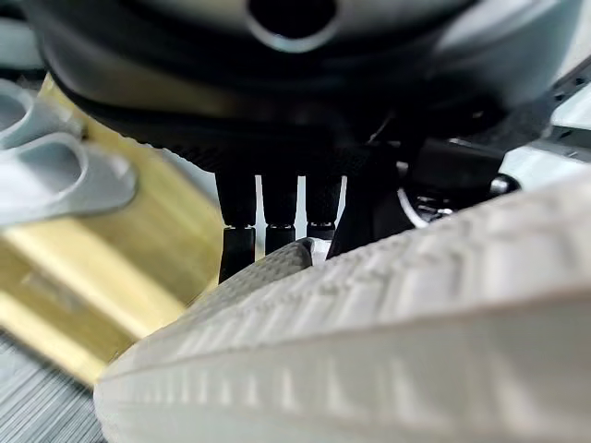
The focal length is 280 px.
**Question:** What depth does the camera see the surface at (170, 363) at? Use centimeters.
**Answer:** Approximately 7.0 centimeters.

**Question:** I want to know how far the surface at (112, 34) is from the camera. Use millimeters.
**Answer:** The camera is 45 millimeters from the surface at (112, 34).

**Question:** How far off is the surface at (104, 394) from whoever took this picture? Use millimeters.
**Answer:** Roughly 97 millimeters from the viewpoint.

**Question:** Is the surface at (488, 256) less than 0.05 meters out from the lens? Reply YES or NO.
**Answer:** YES

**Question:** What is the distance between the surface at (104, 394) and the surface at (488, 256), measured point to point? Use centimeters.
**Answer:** approx 12.4 centimeters

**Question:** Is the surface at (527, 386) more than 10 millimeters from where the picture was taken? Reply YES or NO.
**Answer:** YES

